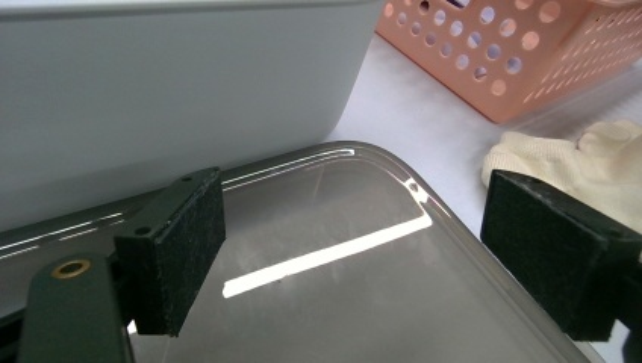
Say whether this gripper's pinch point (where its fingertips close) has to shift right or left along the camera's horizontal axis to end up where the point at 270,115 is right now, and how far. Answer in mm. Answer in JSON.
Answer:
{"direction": "left", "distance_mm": 29}

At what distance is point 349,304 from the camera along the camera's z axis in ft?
0.391

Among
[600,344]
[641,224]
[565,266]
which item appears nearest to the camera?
[565,266]

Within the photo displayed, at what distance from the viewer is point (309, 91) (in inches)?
5.16

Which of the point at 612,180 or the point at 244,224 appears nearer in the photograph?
the point at 244,224

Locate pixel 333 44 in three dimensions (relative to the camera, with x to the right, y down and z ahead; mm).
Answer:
(5, -49, 118)

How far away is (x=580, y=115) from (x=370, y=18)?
22.4 centimetres

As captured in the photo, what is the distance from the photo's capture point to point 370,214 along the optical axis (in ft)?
0.481

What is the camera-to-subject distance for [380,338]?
114 millimetres

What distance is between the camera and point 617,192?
0.185 metres

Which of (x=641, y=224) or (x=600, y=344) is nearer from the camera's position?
(x=600, y=344)

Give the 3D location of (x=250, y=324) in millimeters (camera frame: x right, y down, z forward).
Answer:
(-23, 47, 109)

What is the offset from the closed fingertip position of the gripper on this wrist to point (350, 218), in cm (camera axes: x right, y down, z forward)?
(0.3, 0.9, 3.0)

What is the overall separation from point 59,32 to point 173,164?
0.056m

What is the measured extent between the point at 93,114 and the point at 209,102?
3.3 centimetres

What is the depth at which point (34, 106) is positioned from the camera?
8.1 cm

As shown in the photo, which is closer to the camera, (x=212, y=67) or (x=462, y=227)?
(x=212, y=67)

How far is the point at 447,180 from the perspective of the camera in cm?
17.5

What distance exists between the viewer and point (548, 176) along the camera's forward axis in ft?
0.624

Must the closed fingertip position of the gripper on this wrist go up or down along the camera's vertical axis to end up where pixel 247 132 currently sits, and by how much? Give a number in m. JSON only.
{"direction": "up", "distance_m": 0.027}

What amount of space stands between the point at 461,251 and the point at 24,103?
0.509ft

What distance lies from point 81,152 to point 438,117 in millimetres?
190

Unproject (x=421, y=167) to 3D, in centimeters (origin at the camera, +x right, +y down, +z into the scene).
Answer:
(5.4, -0.8, 17.8)

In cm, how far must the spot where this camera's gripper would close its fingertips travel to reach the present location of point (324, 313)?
4.0

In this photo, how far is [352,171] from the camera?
0.524 feet

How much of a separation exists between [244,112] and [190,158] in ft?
0.089

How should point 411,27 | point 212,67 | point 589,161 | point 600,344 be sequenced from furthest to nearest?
1. point 411,27
2. point 589,161
3. point 600,344
4. point 212,67
